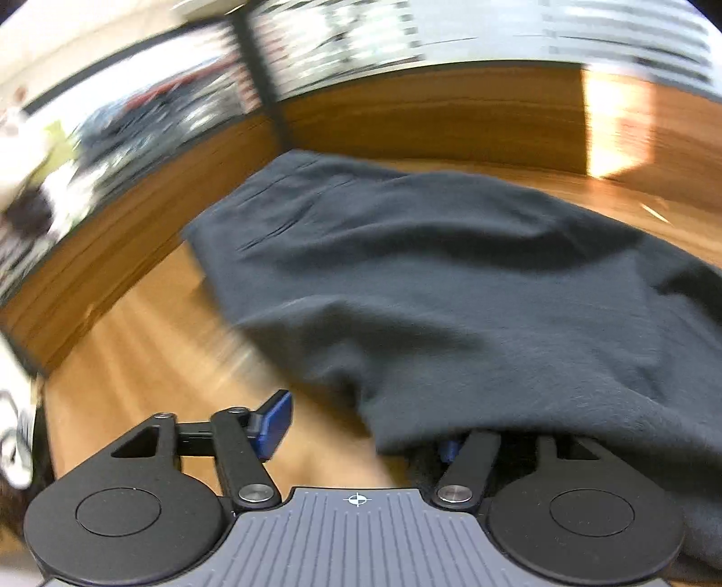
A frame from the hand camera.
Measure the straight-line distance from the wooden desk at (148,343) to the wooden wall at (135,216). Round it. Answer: 0.24 metres.
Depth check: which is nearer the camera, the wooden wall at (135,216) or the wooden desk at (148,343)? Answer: The wooden desk.
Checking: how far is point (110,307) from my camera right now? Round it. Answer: 0.40 metres.
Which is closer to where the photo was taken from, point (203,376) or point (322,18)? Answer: Point (203,376).
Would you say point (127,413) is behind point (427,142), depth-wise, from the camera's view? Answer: No.
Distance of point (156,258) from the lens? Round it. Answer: 0.45 metres.
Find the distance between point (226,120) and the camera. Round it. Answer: 0.49 metres.
